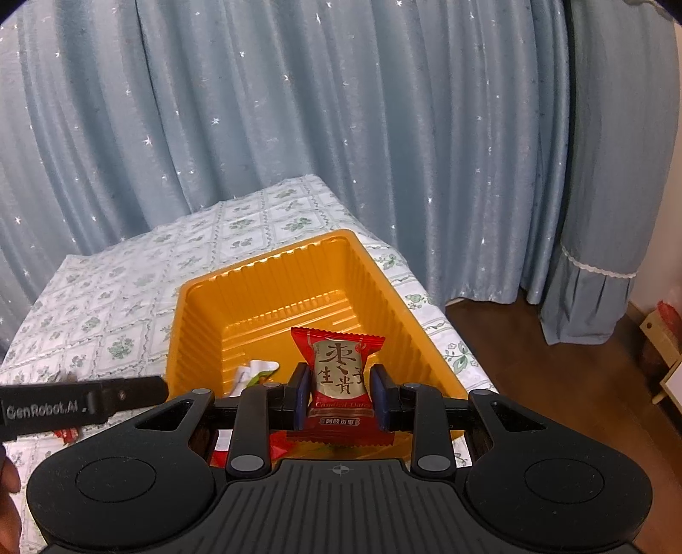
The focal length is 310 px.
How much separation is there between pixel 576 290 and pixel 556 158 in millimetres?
476

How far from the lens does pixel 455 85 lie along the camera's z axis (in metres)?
0.756

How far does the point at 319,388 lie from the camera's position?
12.4 centimetres

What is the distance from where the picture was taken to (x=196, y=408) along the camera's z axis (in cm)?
7.6

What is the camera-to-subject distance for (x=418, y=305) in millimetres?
341

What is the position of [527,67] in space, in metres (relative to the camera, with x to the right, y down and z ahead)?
(0.593, -0.719, 0.683)

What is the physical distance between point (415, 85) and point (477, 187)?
1.599ft

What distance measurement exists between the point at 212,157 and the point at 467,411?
84.1 cm

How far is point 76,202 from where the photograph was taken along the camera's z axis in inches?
25.14

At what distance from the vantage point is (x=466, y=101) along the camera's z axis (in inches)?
32.10

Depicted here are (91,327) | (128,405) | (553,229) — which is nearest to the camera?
(128,405)

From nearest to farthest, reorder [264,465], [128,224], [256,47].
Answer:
[264,465]
[256,47]
[128,224]

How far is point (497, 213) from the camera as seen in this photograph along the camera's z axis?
41.74 inches

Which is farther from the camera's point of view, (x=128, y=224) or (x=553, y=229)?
(x=553, y=229)

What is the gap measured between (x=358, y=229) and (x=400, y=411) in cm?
42.6

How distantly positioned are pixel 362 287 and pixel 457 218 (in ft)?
2.985

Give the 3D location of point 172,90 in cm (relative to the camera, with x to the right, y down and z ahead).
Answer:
(-38.8, -47.6, 55.6)

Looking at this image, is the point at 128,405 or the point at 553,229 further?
the point at 553,229

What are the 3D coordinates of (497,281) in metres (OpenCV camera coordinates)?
(0.673, -0.057, 1.246)

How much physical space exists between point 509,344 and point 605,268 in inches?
19.70

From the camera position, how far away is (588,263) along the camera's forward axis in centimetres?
86.4

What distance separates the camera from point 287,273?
36.7cm

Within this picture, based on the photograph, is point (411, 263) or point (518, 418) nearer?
point (518, 418)
